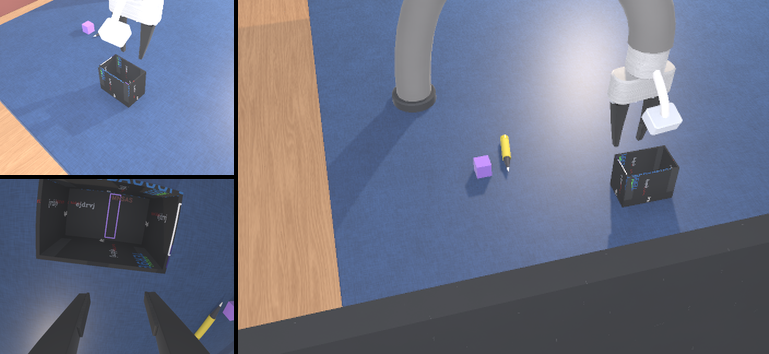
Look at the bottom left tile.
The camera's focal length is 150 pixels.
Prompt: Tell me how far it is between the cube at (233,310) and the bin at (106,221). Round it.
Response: It's about 11 in.

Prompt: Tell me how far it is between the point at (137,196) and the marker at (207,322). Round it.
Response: It's about 10 in.

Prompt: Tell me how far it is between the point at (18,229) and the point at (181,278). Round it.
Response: It's about 9 in.

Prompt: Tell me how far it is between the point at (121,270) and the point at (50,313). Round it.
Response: It's about 5 in.

